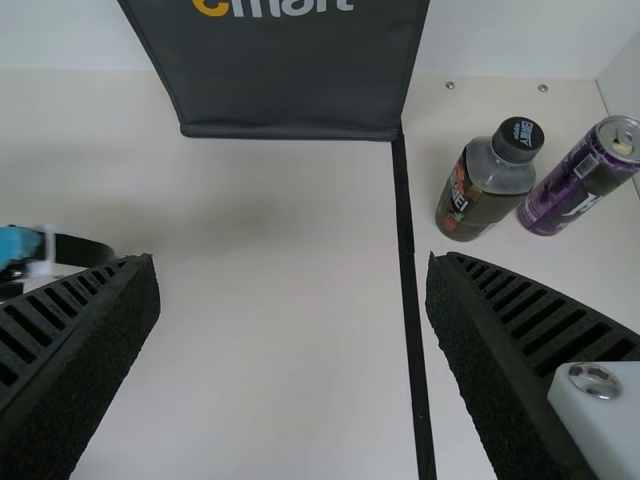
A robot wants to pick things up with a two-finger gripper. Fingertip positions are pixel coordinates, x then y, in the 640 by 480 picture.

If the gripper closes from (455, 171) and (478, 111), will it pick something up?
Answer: No

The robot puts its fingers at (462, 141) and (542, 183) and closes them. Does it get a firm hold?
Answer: Yes

